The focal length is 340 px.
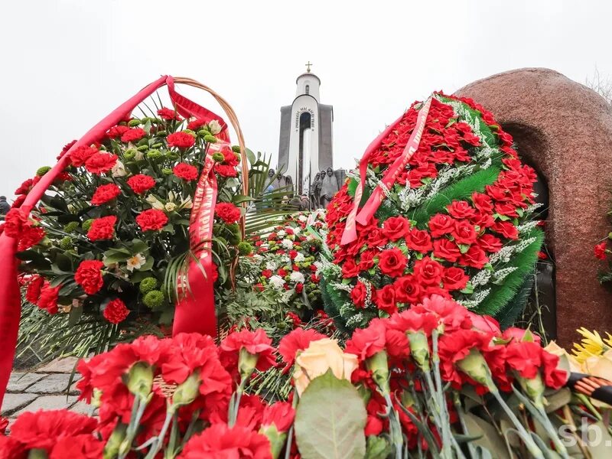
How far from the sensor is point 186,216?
1.24 metres

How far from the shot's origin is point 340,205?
1836 mm

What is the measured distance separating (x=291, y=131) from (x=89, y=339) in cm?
1817

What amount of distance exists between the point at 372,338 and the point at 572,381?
0.27 metres

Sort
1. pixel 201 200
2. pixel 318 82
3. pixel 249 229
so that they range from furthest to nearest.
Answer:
pixel 318 82, pixel 249 229, pixel 201 200

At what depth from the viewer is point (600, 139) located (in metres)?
1.95

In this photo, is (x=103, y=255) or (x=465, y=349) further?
(x=103, y=255)

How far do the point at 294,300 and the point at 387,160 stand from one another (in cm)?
114

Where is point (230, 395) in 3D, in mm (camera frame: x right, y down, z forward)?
(-112, 247, 514)

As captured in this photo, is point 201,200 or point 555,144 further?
point 555,144

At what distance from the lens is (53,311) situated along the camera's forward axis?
1094mm

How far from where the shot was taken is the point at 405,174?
159cm

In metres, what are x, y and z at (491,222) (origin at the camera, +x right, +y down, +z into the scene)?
(0.78, -0.03, 1.40)

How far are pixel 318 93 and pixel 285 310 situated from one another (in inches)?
851

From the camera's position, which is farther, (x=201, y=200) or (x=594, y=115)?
(x=594, y=115)

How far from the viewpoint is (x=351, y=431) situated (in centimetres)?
43

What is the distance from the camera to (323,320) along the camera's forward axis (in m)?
2.10

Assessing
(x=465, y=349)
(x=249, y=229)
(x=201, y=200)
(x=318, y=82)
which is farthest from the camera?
(x=318, y=82)

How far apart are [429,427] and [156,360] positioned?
0.40 meters

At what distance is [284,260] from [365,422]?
2.20 meters

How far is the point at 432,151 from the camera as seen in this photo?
65.3 inches

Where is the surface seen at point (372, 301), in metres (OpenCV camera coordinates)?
(0.28, 0.30, 1.39)

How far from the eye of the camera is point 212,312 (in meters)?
1.13
